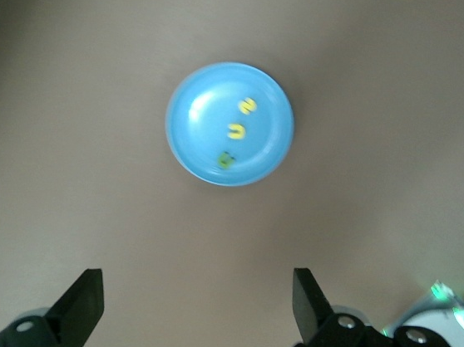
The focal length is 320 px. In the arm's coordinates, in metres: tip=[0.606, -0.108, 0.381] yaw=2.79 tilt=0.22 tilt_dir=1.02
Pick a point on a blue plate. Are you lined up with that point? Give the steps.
Blue plate: pixel (229, 121)
Where the gripper would land: (223, 121)
Offset right in the image ≈ 0.009 m
Offset up in the image ≈ 0.000 m
Image right, in the arm's axes = (cos(yaw), sin(yaw)) = (cos(2.79), sin(2.79)) = (-0.939, 0.344)
Image up, in the arm's axes = (-sin(yaw), cos(yaw)) = (-0.344, -0.939)
Move = offset right · image right + offset up · image up = 0.009 · (-0.939, 0.344) + 0.000 · (-0.344, -0.939) = (-0.008, 0.003) m
New position = tip + move = (0.606, -0.108) + (-0.008, 0.003) = (0.598, -0.105) m
Distance to move = √((-0.008)² + 0.003²) = 0.009 m
Lined up (within 0.02 m)? 0.009 < 0.02, so yes
